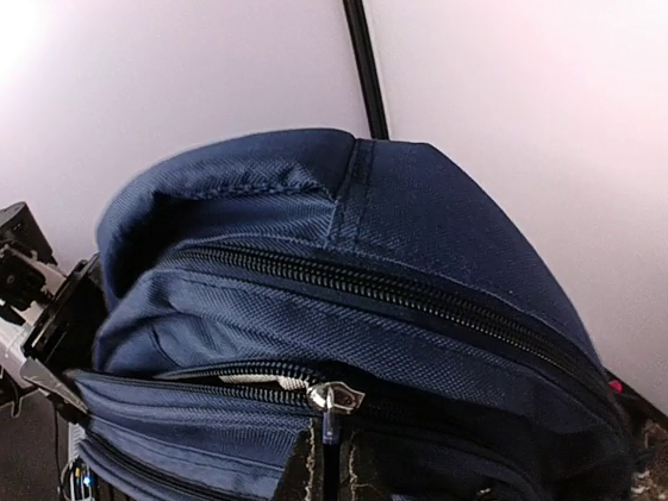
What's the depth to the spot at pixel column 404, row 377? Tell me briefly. About 97 millimeters.
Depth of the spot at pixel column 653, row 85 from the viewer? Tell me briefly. Close to 309 millimeters.
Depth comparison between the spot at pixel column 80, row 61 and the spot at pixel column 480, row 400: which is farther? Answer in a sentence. The spot at pixel column 80, row 61 is the more distant one.
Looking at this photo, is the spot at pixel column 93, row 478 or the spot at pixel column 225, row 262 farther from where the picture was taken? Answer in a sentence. The spot at pixel column 93, row 478 is deeper.
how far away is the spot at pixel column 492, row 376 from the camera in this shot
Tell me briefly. Approximately 101 millimeters.
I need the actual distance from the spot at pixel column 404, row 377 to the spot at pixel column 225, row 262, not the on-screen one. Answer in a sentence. The distance is about 56 millimeters.
